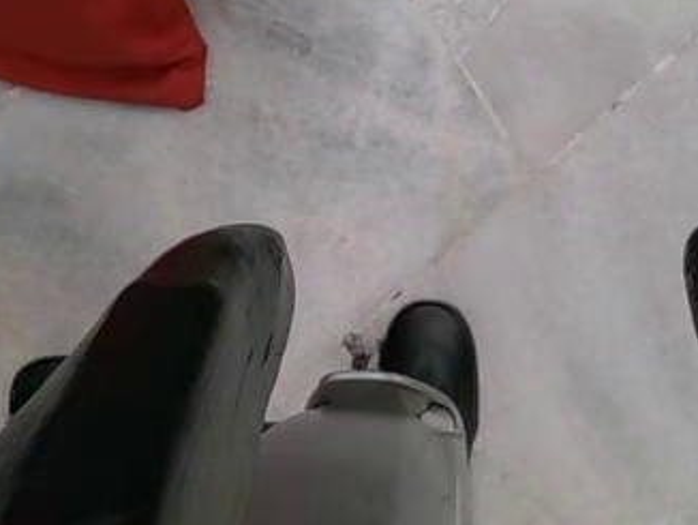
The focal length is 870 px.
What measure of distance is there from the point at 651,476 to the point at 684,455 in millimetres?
27

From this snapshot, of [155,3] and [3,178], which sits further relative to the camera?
[3,178]

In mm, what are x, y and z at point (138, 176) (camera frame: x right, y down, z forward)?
(-160, -67, 670)

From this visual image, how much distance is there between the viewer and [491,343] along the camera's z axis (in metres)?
0.628

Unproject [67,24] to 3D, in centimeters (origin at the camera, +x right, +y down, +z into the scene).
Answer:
(-18.8, -16.0, 58.0)

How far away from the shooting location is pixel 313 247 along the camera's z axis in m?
0.650

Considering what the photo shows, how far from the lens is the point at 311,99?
0.649 m

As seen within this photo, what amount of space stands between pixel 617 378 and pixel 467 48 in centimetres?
26.6

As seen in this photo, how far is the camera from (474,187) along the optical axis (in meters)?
0.630

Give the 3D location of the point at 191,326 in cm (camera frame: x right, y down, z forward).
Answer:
(-1.3, 0.5, 7.5)

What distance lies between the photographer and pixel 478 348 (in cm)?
63.2

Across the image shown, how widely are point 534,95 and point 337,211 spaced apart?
17.1cm

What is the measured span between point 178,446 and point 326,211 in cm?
58.5

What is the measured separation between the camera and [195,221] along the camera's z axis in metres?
0.663

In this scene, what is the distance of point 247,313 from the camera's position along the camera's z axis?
0.275ft

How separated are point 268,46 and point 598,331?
0.326 metres

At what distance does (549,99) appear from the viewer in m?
0.620

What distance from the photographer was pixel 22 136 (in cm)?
68.4

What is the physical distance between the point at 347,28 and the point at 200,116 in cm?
13.2
